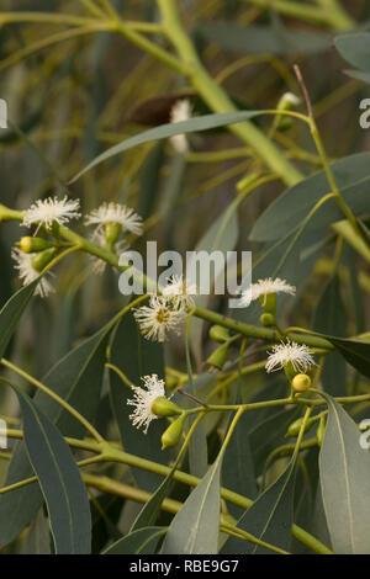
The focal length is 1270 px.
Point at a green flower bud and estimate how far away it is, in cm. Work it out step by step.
Location: (33, 245)
Edge pixels: (16, 244), (52, 244)
Apparent span = 52 - 16 = 36 px
Real span ~ 1.2 cm
Depth = focal length * real span / apparent span = 1270 * 1.2 / 36 = 42.3 cm
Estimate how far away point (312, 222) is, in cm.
50.3
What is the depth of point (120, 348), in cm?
48.8
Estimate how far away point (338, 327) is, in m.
0.578
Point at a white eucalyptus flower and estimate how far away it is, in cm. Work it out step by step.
Location: (146, 400)
Edge pixels: (137, 428), (154, 375)
Apparent span = sqrt((154 - 137)**2 + (428 - 375)**2) = 56 px
Real span ~ 1.9 cm
Depth = focal length * real span / apparent span = 1270 * 1.9 / 56 = 43.1 cm
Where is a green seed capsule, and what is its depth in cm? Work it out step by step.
Location: (173, 433)
Edge pixels: (163, 449), (184, 414)
Apparent span = sqrt((184 - 163)**2 + (449 - 414)**2) = 41 px
Real span ~ 1.3 cm
Depth = focal length * real span / apparent span = 1270 * 1.3 / 41 = 40.3 cm
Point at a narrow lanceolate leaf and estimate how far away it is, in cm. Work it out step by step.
Location: (169, 133)
Edge pixels: (70, 180), (260, 111)
Apparent span = sqrt((260 - 70)**2 + (180 - 111)**2) = 202 px
Real span ~ 7.5 cm
Depth = focal length * real span / apparent span = 1270 * 7.5 / 202 = 47.2 cm
